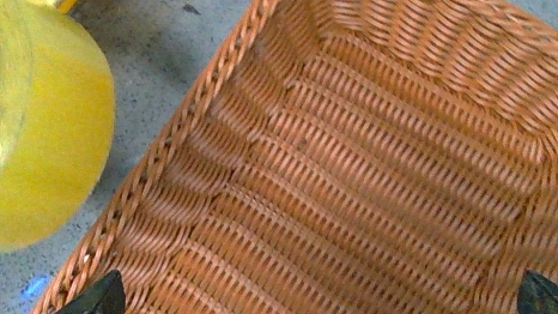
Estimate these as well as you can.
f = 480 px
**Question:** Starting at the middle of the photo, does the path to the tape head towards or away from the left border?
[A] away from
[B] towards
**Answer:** B

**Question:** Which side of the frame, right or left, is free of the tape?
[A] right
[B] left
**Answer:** A

